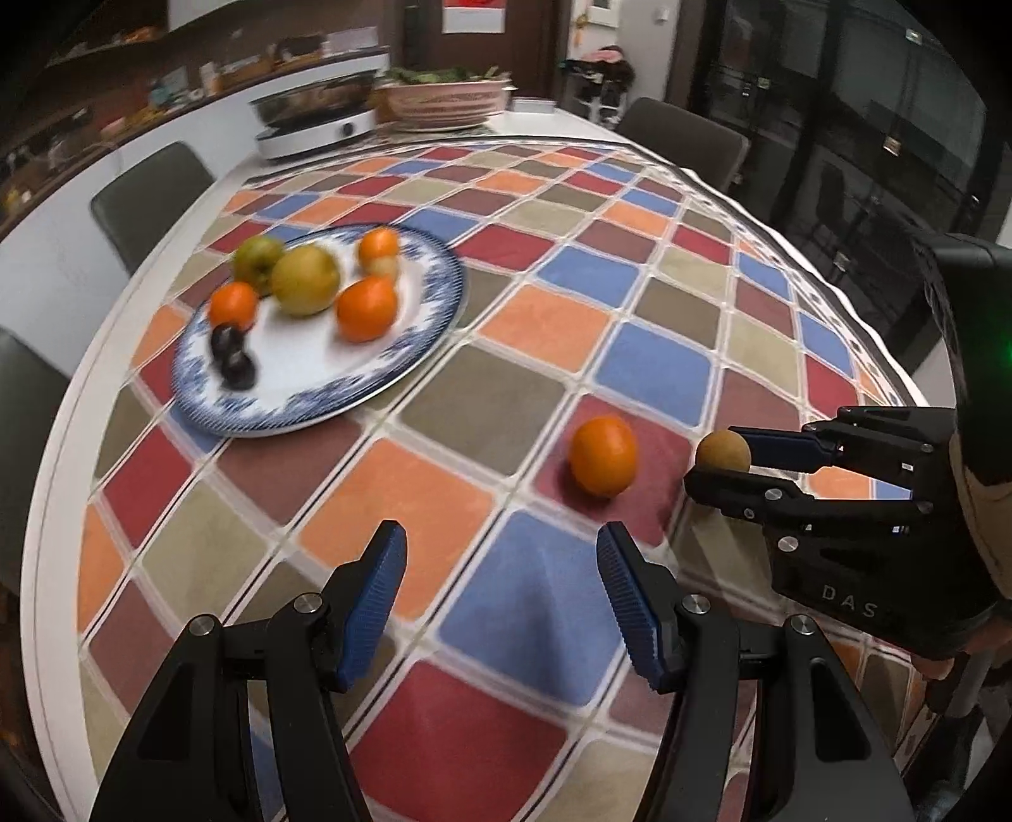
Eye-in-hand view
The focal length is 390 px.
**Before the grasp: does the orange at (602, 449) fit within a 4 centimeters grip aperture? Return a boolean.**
True

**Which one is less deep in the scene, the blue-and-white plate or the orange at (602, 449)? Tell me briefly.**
The orange is the nearer one.

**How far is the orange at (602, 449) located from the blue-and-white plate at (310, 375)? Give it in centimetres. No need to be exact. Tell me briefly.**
It comes to 16 centimeters.

